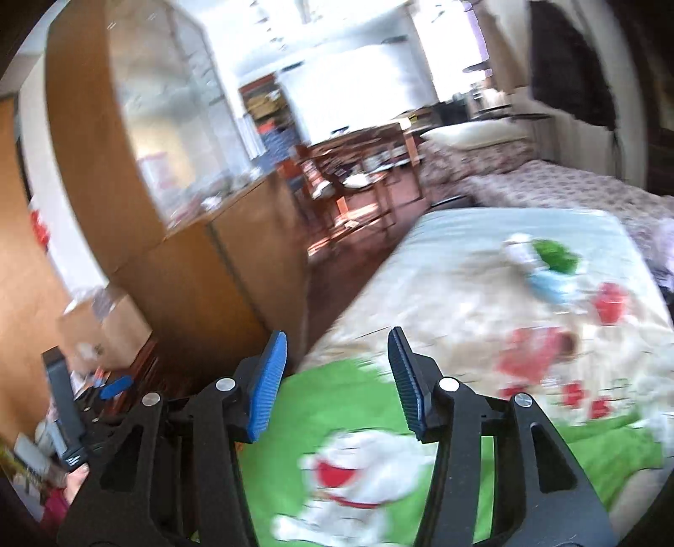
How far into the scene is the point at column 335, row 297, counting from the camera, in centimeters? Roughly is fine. About 136 centimeters
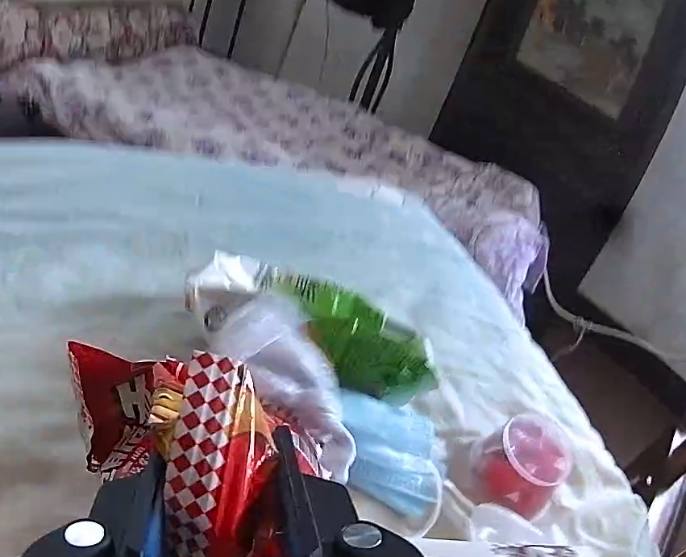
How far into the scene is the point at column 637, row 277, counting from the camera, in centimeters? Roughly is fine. About 136 centimeters
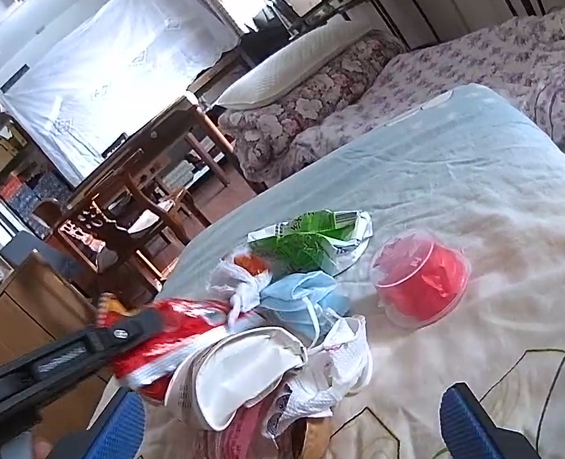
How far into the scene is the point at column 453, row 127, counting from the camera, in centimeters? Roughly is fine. About 36 centimeters
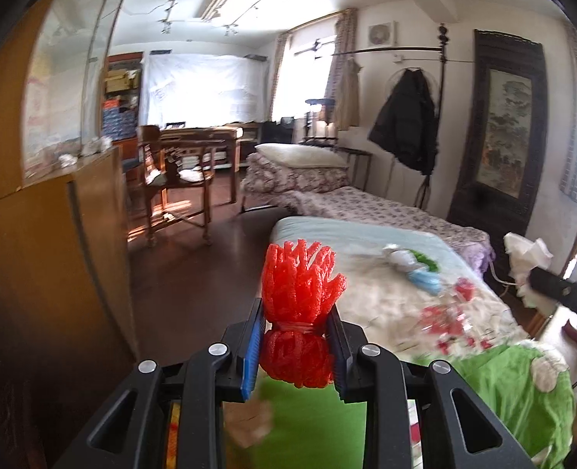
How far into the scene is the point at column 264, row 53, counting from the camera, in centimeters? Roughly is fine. About 307 centimeters
